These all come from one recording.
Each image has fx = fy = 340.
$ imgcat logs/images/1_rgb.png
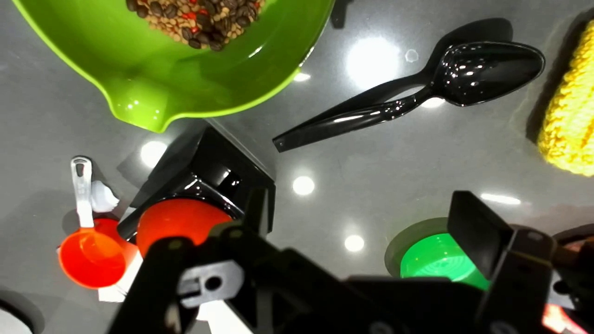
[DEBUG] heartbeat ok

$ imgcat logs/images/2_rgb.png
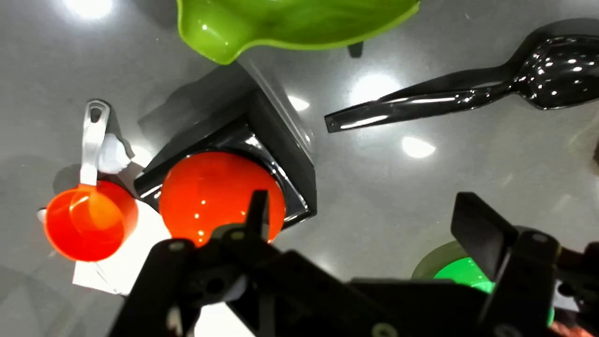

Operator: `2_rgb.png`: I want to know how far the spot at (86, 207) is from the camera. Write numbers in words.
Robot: thirty-five centimetres
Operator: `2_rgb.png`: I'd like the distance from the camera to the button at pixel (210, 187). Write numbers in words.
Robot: twenty-two centimetres
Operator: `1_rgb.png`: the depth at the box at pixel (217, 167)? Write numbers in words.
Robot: twenty-nine centimetres
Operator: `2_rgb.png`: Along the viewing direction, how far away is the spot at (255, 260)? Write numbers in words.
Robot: ten centimetres
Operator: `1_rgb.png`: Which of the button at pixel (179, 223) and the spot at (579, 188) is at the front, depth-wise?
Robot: the button at pixel (179, 223)
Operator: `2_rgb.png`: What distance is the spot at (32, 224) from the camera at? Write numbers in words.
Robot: thirty-eight centimetres
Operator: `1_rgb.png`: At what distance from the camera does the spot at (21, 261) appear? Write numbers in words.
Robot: forty-four centimetres
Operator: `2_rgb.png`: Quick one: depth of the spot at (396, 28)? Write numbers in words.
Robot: twenty-seven centimetres
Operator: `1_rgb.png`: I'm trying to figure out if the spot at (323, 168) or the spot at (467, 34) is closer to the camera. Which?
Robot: the spot at (467, 34)
